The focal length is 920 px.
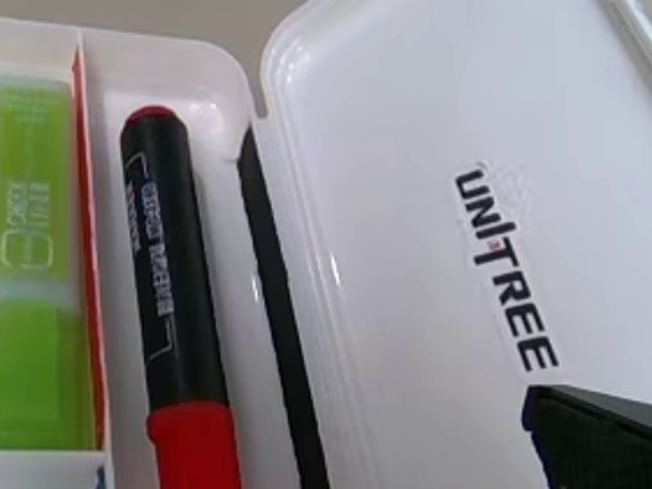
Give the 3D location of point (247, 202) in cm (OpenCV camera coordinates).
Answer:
(-2.2, -1.1, 25.6)

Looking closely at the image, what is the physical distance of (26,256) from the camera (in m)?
0.212

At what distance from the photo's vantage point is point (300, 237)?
9.64 inches

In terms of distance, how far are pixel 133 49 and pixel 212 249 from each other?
6.9cm

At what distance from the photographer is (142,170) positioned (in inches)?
9.47

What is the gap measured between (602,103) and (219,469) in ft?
0.358

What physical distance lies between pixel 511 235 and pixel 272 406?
0.217 ft

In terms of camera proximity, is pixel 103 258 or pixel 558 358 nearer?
pixel 558 358

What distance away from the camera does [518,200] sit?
0.680 ft

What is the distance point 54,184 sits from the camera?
0.229 metres

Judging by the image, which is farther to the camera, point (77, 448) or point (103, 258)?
point (103, 258)

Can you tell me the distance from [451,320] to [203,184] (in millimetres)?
91

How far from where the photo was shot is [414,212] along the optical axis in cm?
22.6

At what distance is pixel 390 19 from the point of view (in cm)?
26.0

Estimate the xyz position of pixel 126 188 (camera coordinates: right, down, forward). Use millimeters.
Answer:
(-53, -15, 243)

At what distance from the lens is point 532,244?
0.201 m

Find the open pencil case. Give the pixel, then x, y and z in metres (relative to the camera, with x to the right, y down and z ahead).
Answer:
[532, 323], at (0.041, 0.016, 0.194)
